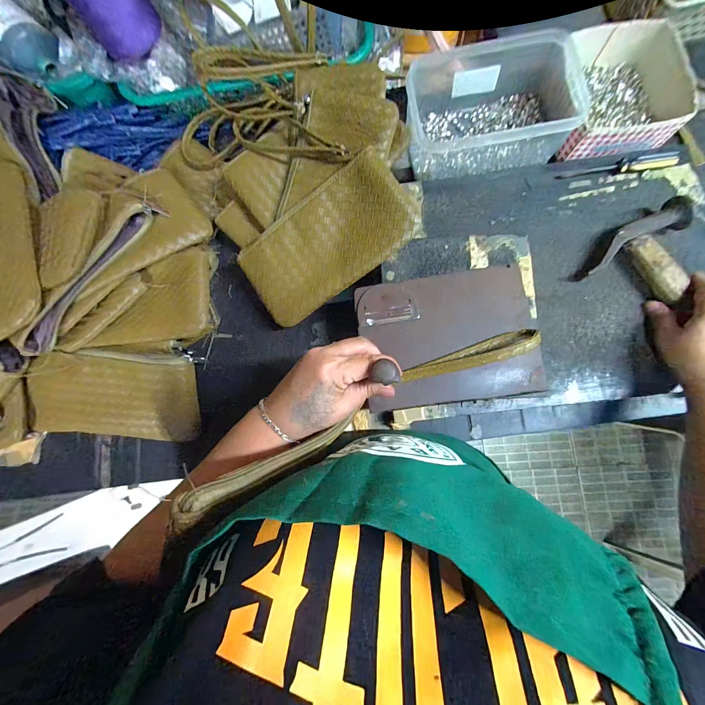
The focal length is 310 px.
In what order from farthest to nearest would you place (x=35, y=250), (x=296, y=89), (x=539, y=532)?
(x=296, y=89) > (x=35, y=250) > (x=539, y=532)

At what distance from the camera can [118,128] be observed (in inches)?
15.84

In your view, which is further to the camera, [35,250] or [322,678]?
[35,250]

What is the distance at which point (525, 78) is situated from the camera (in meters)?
0.42

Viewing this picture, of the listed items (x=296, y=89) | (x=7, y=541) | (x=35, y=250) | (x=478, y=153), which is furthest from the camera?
(x=7, y=541)

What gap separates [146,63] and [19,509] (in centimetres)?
88.0

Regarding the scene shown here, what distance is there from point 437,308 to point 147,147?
0.46 m

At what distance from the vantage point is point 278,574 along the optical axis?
0.465 feet

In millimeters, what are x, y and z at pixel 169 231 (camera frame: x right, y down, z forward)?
(-226, -150, 381)

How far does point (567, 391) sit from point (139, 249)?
20.54 inches

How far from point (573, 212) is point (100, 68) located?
0.62 metres

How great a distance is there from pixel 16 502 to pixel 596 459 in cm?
160.3

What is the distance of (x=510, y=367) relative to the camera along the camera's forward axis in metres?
0.31

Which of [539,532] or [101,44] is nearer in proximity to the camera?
[539,532]

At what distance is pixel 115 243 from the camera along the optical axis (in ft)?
1.13

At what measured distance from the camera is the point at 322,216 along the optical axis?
352mm

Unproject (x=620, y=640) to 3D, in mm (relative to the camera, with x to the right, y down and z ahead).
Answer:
(119, 127, 136)

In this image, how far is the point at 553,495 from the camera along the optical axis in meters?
1.05

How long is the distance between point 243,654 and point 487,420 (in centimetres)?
33.0

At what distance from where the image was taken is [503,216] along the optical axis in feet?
1.28

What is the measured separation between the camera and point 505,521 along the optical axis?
17.9cm

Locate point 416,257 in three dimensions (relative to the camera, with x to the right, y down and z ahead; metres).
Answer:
(0.073, -0.108, 0.352)

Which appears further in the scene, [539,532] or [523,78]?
[523,78]
